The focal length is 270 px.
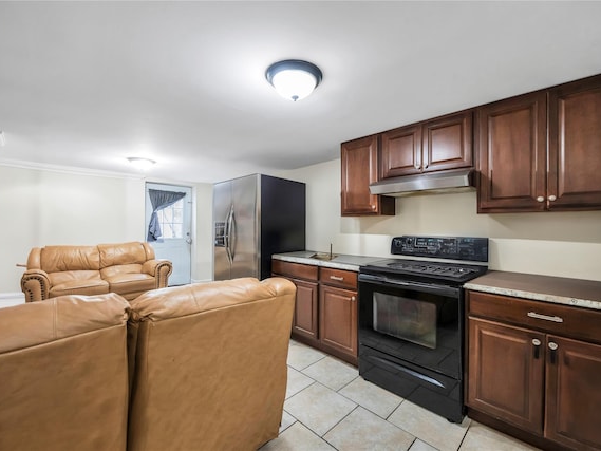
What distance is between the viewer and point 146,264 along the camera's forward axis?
440 cm

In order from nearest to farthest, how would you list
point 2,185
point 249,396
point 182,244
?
point 249,396 → point 2,185 → point 182,244

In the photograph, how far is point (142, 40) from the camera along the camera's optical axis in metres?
1.38

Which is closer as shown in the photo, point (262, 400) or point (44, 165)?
point (262, 400)

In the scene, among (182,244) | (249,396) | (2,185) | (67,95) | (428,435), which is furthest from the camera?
(182,244)

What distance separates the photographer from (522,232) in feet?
6.58

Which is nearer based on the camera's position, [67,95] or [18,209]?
[67,95]

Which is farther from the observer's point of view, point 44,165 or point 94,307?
point 44,165

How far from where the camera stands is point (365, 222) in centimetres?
308

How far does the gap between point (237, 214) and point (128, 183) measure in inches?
118

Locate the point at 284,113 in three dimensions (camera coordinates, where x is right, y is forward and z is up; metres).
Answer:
(-0.13, 2.21, 0.93)

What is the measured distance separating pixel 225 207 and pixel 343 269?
1984 millimetres

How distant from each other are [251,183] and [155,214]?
10.5 feet

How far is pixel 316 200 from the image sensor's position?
3.70 meters

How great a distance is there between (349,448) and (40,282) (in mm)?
3972

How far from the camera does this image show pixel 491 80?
1644mm

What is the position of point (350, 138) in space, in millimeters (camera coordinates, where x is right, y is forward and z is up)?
(526, 2780, 909)

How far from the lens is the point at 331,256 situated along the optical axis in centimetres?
301

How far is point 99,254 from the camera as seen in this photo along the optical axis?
427cm

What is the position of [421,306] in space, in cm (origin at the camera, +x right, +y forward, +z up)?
(88, 190, -59)

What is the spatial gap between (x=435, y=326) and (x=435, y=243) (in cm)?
86

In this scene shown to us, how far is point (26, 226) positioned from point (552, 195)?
6.40 meters

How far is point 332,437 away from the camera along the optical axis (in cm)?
163
